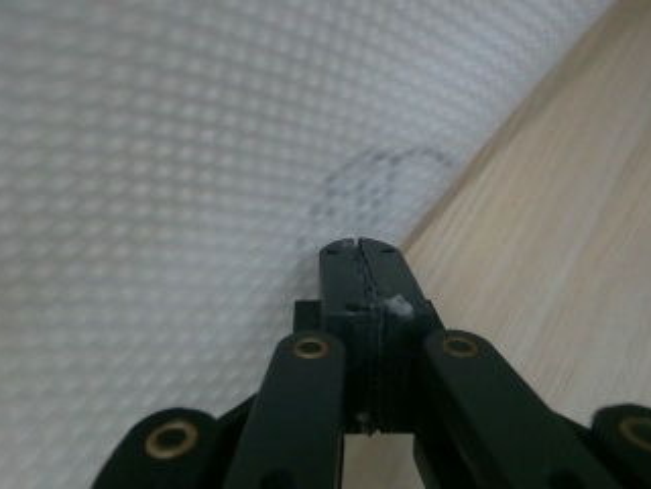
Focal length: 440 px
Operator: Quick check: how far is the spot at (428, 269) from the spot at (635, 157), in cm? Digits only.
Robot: 7.6
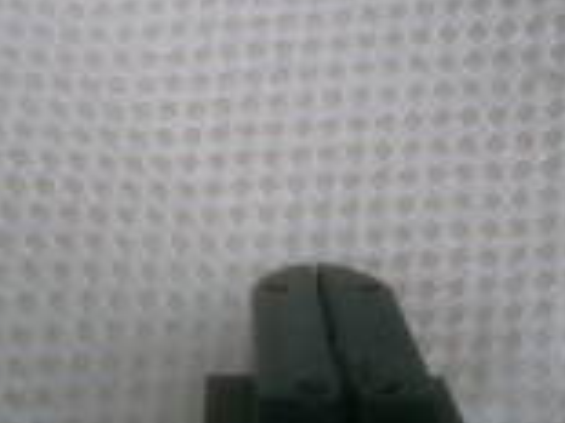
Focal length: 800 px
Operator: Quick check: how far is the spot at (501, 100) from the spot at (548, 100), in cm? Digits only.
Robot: 0.6
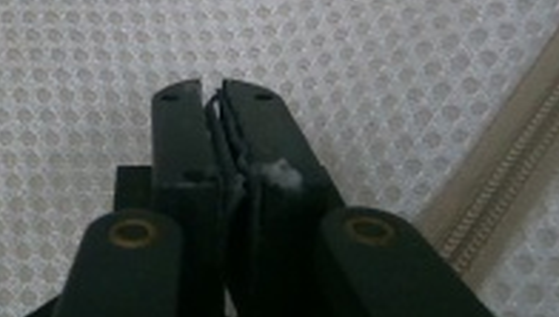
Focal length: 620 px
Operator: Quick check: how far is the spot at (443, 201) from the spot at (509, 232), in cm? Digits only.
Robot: 1.3
